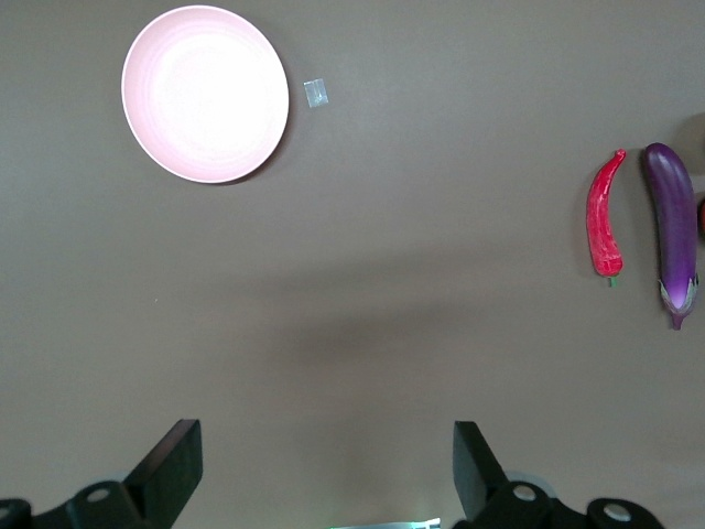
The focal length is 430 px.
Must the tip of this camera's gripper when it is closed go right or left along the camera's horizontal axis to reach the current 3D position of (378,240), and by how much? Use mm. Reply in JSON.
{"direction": "right", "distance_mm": 40}

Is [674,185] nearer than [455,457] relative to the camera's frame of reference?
No

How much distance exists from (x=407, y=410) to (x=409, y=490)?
136 millimetres

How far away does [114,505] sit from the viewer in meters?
0.100

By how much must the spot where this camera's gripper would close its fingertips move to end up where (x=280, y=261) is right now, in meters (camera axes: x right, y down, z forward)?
(-0.090, -0.072, 0.406)

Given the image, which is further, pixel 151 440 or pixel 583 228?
pixel 151 440

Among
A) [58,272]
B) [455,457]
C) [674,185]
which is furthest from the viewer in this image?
[58,272]

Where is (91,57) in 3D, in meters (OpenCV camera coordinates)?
(-0.323, -0.259, 0.517)

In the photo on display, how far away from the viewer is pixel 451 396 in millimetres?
608

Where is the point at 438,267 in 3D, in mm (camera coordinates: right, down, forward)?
(110, -3, 569)

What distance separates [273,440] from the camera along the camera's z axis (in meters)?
0.627

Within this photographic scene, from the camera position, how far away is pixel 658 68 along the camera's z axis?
0.513 m

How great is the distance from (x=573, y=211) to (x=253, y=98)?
0.430 metres

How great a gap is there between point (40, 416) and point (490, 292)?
2.220 ft

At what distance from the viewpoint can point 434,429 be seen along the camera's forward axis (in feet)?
2.033

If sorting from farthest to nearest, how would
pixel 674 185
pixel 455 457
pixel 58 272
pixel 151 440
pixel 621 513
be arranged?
pixel 151 440
pixel 58 272
pixel 674 185
pixel 455 457
pixel 621 513

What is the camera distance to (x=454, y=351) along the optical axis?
0.593 meters

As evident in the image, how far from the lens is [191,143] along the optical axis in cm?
53.2

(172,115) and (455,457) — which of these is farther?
(172,115)

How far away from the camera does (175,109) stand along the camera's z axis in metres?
0.522

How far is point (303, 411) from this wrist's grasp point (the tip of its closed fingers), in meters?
0.479

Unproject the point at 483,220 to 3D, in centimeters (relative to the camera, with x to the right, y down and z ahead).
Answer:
(16.5, -6.3, 55.5)

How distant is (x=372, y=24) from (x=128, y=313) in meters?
0.494

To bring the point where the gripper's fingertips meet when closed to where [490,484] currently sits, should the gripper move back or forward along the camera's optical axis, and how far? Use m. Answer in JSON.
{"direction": "back", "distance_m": 0.051}

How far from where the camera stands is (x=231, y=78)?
0.514m

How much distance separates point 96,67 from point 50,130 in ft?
0.331

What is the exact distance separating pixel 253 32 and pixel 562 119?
1.268ft
